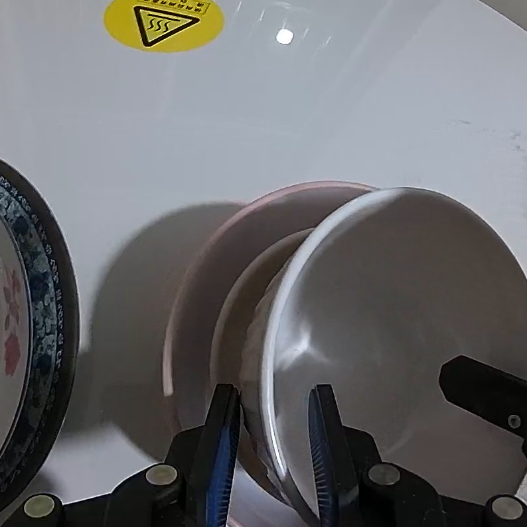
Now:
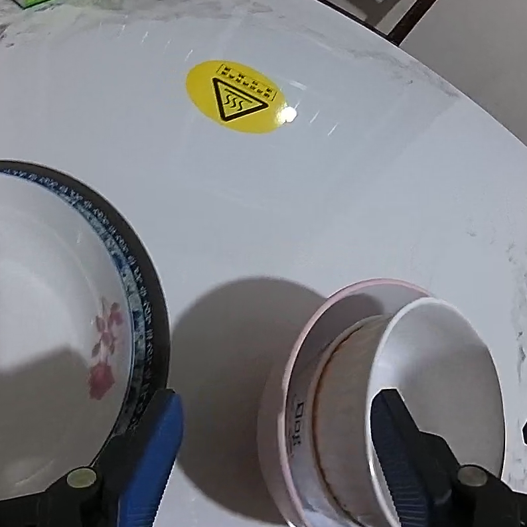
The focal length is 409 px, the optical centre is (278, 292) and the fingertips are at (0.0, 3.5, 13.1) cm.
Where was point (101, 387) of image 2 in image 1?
[13, 361]
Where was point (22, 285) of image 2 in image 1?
out of view
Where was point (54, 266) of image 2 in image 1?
out of view
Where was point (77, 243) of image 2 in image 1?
out of view
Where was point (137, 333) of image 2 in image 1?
[47, 296]
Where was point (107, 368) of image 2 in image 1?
[15, 339]
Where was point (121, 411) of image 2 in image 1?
[22, 384]
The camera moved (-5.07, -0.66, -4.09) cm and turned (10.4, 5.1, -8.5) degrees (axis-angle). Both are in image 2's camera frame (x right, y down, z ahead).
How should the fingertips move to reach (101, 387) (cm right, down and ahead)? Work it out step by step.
Match in image 1: (13, 361)
Lens distortion: too large to triangulate
Depth ~ 17.2 cm
Right of the camera ~ -8.1 cm
Down from the camera ~ 4.4 cm
From the fingertips = (right, down, depth) - fingertips = (-8.1, 4.4, 17.2) - (0.0, 3.5, 13.1) = (-8.1, 0.9, 4.1) cm
Would the fingertips close on that exact spot? no
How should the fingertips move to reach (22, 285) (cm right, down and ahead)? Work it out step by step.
Match in image 1: out of view, so can't triangulate
Depth ~ 18.4 cm
Right of the camera ~ -13.4 cm
Down from the camera ~ -0.4 cm
From the fingertips = (right, down, depth) - fingertips = (-13.4, -0.4, 18.4) - (0.0, 3.5, 13.1) = (-13.4, -3.9, 5.3) cm
Would the fingertips close on that exact spot? no
